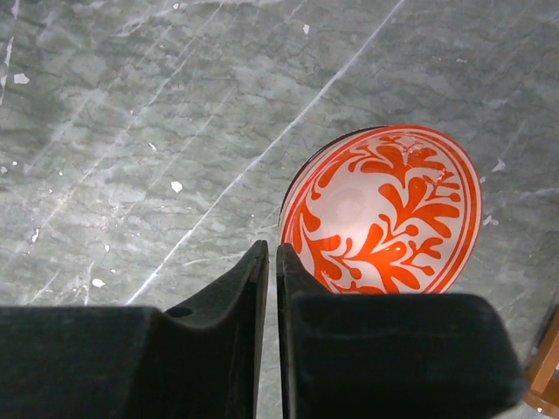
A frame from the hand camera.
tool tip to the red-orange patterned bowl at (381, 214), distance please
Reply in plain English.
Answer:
Straight-line range from the fingertips to the red-orange patterned bowl at (381, 214): 72 millimeters.
